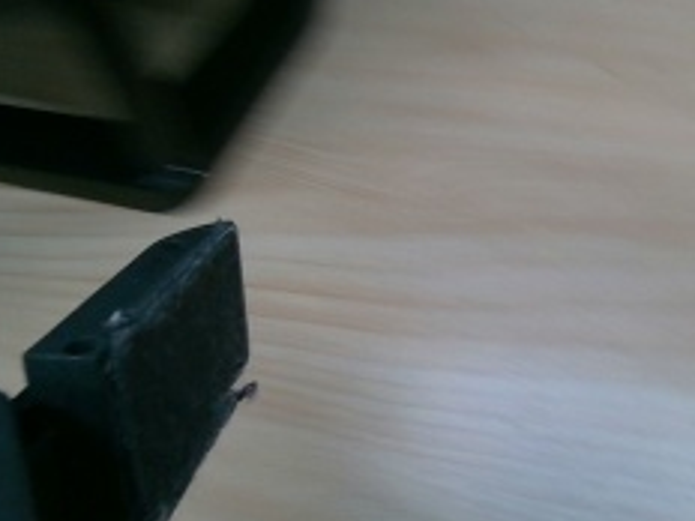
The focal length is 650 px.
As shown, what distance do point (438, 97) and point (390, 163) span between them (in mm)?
42

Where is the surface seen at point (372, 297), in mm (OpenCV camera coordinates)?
(8, 11, 200)

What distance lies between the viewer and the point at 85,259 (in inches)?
8.96

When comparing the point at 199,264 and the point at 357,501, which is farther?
the point at 357,501

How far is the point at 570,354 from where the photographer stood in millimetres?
177

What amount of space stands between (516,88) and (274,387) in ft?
0.502

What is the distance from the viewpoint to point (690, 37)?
0.858 ft

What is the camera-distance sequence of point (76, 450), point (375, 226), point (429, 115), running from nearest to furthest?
point (76, 450), point (375, 226), point (429, 115)

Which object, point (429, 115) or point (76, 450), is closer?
point (76, 450)

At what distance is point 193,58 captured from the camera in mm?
296

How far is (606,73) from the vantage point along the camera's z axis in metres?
0.253

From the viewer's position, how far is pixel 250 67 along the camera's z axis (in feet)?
0.861

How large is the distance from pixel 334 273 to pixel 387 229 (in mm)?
24

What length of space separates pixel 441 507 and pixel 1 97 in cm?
25.3

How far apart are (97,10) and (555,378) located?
0.160 metres

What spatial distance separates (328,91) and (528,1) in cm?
11.0

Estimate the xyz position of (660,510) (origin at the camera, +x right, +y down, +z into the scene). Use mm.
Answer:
(74, 60, 147)

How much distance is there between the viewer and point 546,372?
0.175m

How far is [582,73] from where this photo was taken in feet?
0.838

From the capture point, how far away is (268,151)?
0.250m

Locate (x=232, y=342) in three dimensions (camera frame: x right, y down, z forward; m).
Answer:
(-0.016, 0.012, 0.100)

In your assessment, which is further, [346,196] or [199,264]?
[346,196]

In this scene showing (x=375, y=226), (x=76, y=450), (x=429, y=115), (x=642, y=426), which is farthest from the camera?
(x=429, y=115)
